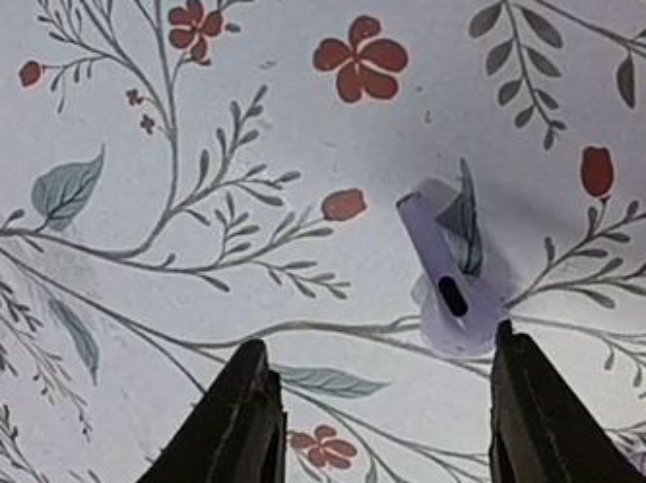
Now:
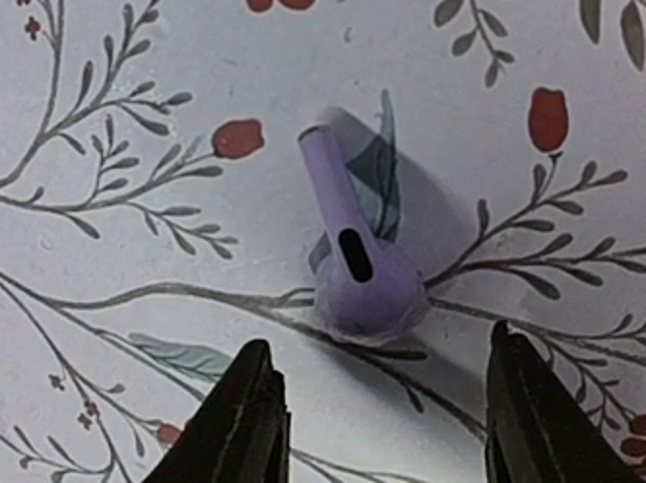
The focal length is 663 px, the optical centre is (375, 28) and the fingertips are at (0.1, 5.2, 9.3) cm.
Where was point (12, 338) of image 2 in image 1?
[155, 376]
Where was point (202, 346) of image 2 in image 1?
[326, 368]
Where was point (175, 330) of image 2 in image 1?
[302, 358]
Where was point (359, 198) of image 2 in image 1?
[449, 245]
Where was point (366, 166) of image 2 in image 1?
[452, 217]
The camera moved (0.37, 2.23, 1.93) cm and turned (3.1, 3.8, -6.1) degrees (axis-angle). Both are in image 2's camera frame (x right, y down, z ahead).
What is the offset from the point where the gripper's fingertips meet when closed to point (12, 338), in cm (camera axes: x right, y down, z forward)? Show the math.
Match in image 1: (155, 376)
Lens distortion: large, but it mostly cancels out here
Without the rotation = (155, 376) rotated by (-3.1, -3.8, 6.1) degrees = (57, 404)
Disparity in y = 404 - 338 = 66 px
Pixels from centre = 404 - 28 = 376 px
Depth = (focal length · move down - pixels from centre · move ahead) / disparity = (663 · 2.23 - 376 · 1.93) / 66 = (1478.49 - 725.68) / 66 = 752.81 / 66 = 11.4 cm
Right of the camera ≈ -7.6 cm
Down from the camera ≈ 6.5 cm
From the fingertips = (right, down, depth) - fingertips = (-7.6, 6.5, 11.4) - (0.1, 5.2, 9.3) = (-7.7, 1.3, 2.1) cm
Would closing now pinch that exact spot? no
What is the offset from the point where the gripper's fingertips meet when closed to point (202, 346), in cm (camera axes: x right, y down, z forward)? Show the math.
Match in image 1: (326, 368)
Lens distortion: too large to triangulate
Depth by eye ≈ 10.9 cm
Right of the camera ≈ -3.2 cm
Down from the camera ≈ 5.8 cm
From the fingertips = (right, down, depth) - fingertips = (-3.2, 5.8, 10.9) - (0.1, 5.2, 9.3) = (-3.3, 0.6, 1.6) cm
Would closing now pinch that exact spot? maybe
